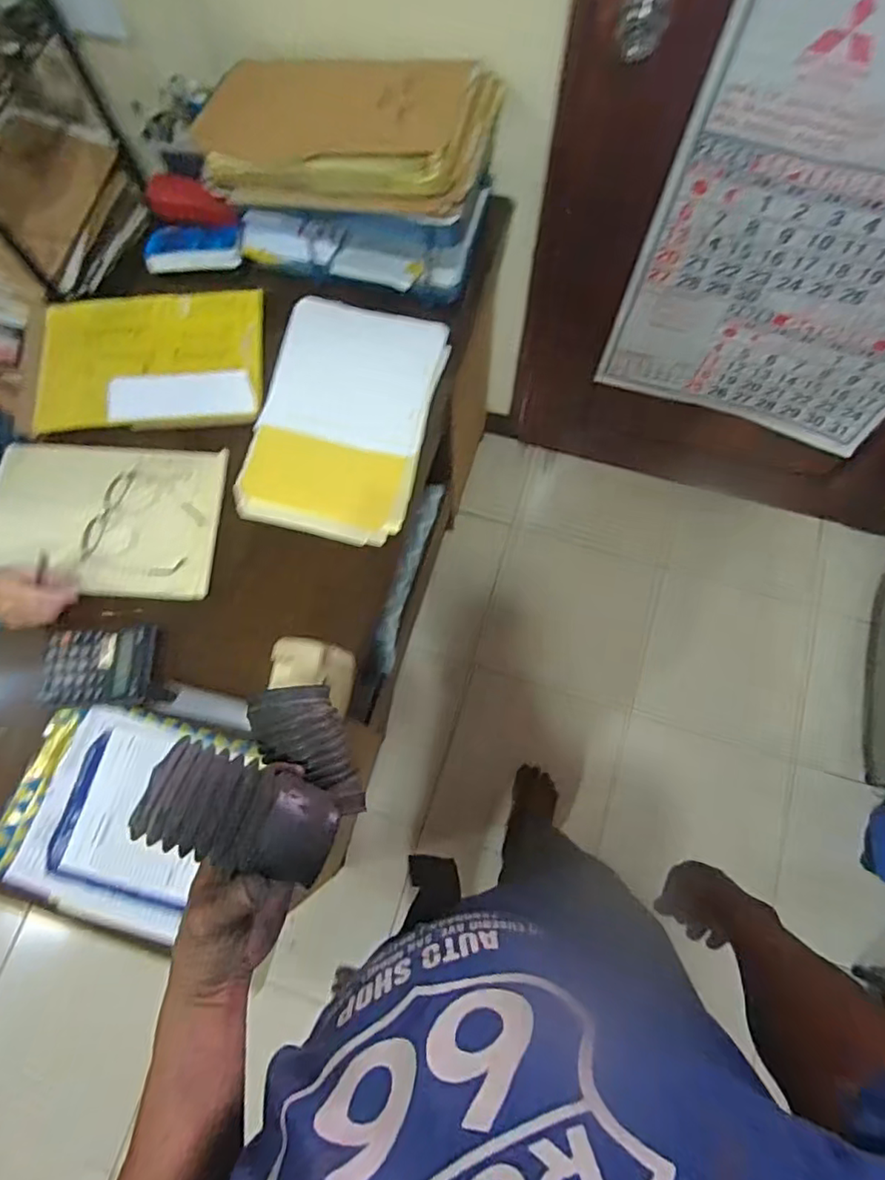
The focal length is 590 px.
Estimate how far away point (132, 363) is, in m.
0.87
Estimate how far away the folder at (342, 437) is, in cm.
84.7
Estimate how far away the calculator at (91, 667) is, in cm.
74.4
